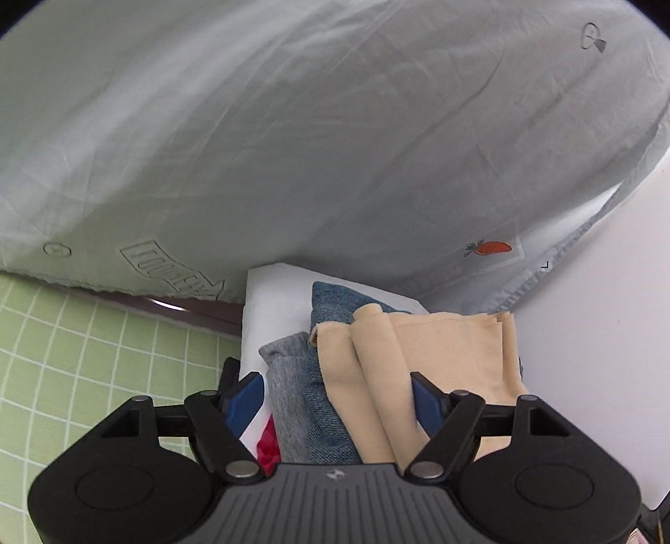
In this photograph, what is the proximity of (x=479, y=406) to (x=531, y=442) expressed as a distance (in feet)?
0.088

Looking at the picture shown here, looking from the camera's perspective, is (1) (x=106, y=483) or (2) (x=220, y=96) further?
(2) (x=220, y=96)

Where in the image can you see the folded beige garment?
(423, 356)

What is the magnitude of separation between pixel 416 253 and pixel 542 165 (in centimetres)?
16.1

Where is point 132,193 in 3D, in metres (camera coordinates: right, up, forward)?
(-0.141, 0.078, 0.176)

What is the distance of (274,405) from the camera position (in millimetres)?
176

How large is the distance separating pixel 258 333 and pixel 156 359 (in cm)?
14.3

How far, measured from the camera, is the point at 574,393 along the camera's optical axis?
0.238 metres

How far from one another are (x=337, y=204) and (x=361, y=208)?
0.072 ft

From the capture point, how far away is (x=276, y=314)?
0.814 ft

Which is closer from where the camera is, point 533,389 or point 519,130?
point 519,130

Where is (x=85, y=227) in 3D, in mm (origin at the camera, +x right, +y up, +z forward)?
(-197, 61, 184)

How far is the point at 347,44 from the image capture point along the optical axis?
0.131 m

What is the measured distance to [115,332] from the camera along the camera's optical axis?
27.0 cm

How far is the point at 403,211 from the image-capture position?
26.3 centimetres

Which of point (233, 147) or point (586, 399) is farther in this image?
point (586, 399)

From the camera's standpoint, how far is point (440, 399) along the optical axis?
106 mm

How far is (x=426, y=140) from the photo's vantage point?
0.660 ft
